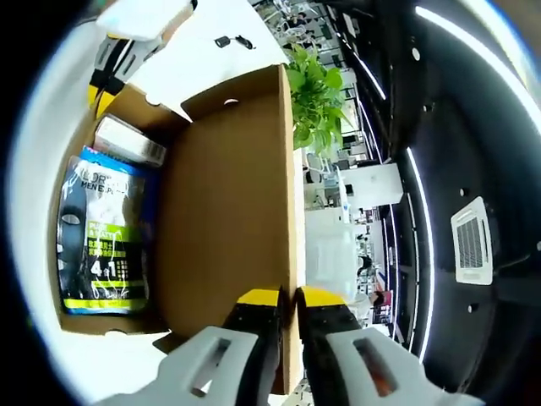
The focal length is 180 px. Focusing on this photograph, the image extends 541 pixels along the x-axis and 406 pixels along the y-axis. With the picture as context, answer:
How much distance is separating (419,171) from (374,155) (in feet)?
6.800

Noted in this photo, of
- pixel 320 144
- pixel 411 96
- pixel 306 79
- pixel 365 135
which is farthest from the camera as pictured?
pixel 365 135

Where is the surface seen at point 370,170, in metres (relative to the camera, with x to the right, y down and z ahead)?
(2.548, -1.035, 4.642)

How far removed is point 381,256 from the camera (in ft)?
14.477

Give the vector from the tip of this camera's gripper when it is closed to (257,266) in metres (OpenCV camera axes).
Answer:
(-0.032, -0.005, 0.014)

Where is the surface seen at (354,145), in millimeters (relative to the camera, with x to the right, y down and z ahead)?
(2255, -1908, 5024)

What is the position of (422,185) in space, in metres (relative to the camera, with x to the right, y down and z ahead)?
(2.823, -0.418, 2.780)

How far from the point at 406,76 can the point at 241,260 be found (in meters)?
3.948

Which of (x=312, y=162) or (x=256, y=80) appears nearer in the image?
(x=256, y=80)

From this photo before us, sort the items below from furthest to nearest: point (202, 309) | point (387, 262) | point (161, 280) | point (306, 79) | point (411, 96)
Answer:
point (387, 262) → point (411, 96) → point (306, 79) → point (161, 280) → point (202, 309)

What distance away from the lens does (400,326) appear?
3.236 metres

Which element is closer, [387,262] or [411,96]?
[411,96]

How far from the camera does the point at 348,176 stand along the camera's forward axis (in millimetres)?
4851

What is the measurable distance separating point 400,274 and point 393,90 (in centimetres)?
466.3

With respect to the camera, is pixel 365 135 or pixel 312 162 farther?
pixel 365 135

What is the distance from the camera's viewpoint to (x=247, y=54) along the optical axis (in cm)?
57.4

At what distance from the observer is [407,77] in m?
2.052

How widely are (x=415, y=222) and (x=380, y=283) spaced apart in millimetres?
2007

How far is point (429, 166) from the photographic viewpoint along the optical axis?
240.6 cm

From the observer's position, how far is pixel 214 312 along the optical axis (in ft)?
0.473

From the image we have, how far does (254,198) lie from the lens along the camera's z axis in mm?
157

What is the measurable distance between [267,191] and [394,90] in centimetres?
424.2

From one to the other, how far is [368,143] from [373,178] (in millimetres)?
1181

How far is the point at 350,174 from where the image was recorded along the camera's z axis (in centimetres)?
484.0

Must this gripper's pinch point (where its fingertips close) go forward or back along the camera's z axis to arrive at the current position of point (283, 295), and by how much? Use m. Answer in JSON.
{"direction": "back", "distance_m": 0.028}

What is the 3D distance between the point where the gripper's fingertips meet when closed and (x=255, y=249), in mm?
42

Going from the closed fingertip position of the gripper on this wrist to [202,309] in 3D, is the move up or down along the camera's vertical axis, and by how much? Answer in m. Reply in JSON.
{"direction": "down", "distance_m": 0.051}
